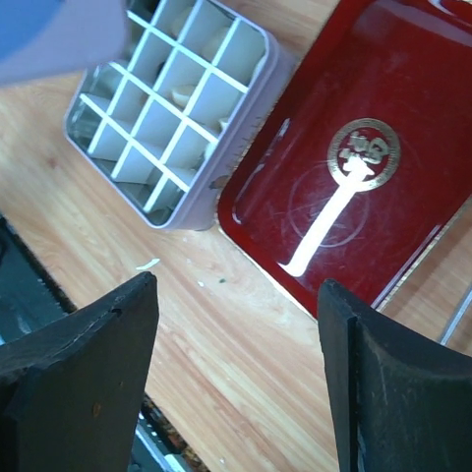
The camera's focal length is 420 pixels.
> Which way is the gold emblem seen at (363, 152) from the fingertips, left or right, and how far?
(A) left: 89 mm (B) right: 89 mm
(B) right: 89 mm
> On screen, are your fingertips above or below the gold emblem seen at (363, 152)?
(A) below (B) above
(A) below
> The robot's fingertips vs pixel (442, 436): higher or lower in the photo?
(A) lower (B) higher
(B) higher
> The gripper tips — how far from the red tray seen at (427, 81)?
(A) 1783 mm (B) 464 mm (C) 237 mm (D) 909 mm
(C) 237 mm
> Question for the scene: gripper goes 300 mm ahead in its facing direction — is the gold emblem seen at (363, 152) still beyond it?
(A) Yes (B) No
(B) No
